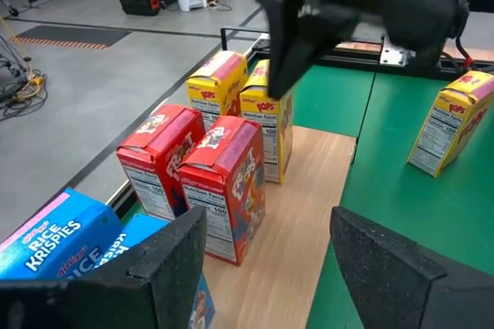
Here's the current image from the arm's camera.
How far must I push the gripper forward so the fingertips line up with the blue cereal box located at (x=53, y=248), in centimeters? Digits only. 4.9
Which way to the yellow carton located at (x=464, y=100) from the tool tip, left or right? right
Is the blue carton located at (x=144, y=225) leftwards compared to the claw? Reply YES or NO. YES.
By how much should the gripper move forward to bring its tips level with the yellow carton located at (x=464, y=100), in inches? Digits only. 9.6
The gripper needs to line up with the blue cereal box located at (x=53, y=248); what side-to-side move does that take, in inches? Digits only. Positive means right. -4.8
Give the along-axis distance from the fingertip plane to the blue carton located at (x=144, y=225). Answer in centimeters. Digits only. 5.9
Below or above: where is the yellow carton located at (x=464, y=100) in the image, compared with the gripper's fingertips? Above.
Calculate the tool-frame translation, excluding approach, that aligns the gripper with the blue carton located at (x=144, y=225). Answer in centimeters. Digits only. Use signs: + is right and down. -6.9, 3.8
